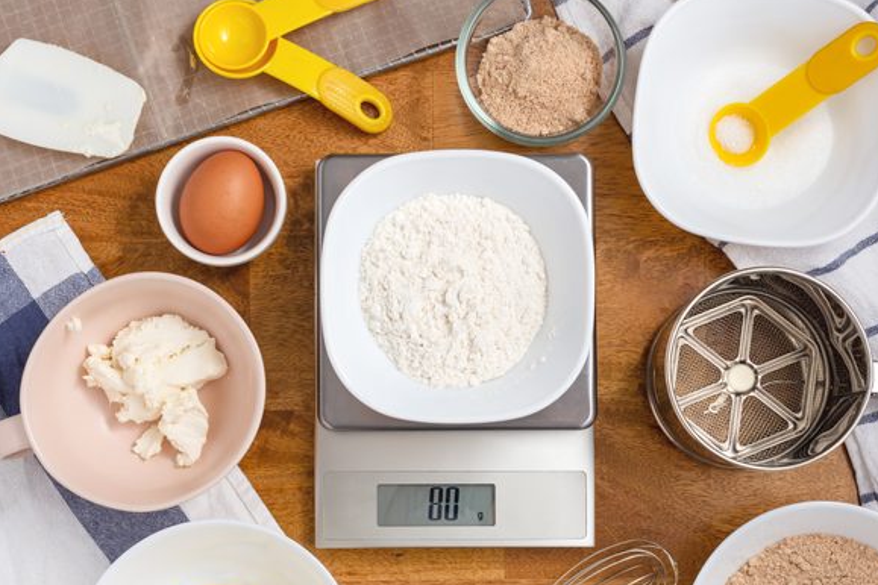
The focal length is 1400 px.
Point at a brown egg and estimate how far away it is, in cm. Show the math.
Location: (222, 203)
Endpoints: (205, 252), (240, 152)
Size in the image = √((240 - 205)² + (252 - 152)²) = 106 px
Real size ≈ 5.5 cm
Distance = focal length × real size / size in the image = 1400 × 5.5 / 106 = 72.6 cm
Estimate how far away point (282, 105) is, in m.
0.77
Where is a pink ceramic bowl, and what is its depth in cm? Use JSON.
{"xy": [91, 420], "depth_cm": 72.9}
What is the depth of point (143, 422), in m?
0.73
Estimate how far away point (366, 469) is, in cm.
75.1
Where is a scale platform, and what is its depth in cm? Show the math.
Location: (449, 458)
Endpoints: (316, 167), (513, 546)
Size in the image = √((513 - 316)² + (546 - 167)²) = 427 px
Real size ≈ 22.8 cm
Distance = focal length × real size / size in the image = 1400 × 22.8 / 427 = 74.8 cm
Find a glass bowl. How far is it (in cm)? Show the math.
Location: (537, 8)
Endpoints: (458, 41), (624, 55)
Size in the image = √((624 - 458)² + (55 - 41)²) = 167 px
Real size ≈ 9.0 cm
Distance = focal length × real size / size in the image = 1400 × 9.0 / 167 = 75.4 cm
